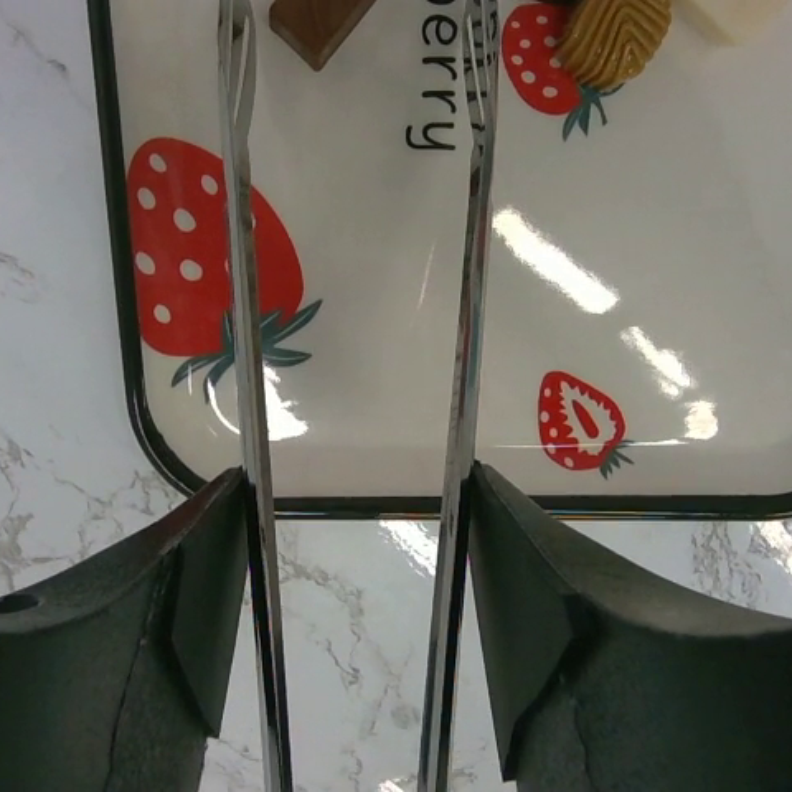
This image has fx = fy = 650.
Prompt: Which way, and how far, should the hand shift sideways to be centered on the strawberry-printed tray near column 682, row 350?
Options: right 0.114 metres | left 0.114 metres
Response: right 0.114 metres

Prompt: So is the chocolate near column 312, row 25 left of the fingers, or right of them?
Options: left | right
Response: left

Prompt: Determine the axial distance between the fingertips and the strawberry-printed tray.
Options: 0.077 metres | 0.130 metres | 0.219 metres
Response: 0.077 metres

